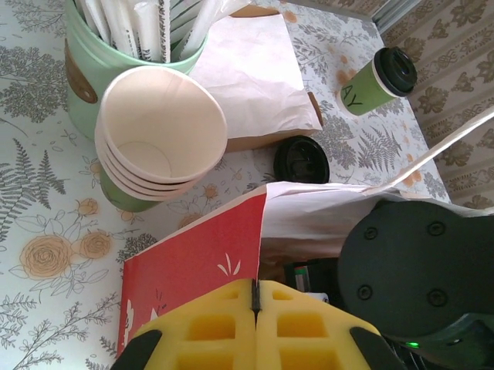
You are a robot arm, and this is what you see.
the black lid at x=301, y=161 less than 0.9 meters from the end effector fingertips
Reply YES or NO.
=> YES
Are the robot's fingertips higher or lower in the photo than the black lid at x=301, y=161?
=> lower
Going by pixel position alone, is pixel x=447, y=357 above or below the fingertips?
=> below
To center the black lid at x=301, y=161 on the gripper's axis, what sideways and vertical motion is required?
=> right 0.074 meters / down 0.091 meters
